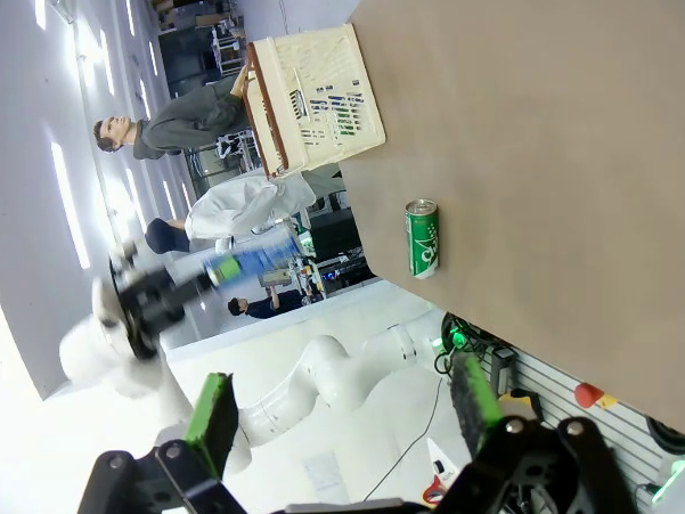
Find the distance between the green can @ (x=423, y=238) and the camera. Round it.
About 67 cm from the camera.
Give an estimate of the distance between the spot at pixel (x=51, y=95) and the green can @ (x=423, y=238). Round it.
My estimate is 382 cm.
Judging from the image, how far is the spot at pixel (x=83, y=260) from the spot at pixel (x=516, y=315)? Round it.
Around 345 cm.
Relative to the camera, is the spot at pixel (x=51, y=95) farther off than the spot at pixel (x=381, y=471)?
Yes.
